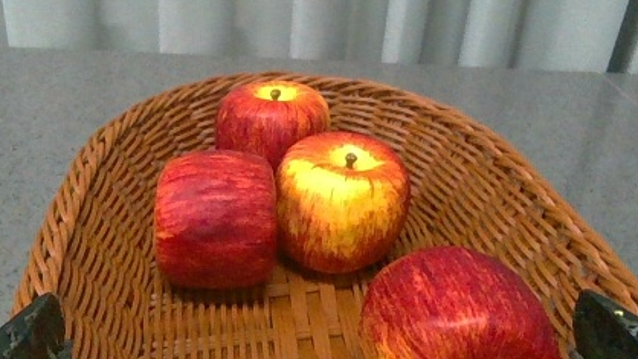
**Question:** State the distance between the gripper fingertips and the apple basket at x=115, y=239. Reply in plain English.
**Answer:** The apple basket at x=115, y=239 lies roughly 221 mm from the fingertips.

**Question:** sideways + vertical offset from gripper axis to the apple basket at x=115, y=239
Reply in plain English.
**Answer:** Aligning the claw with the apple basket at x=115, y=239 in gripper coordinates takes 78 mm to the left and 114 mm down.

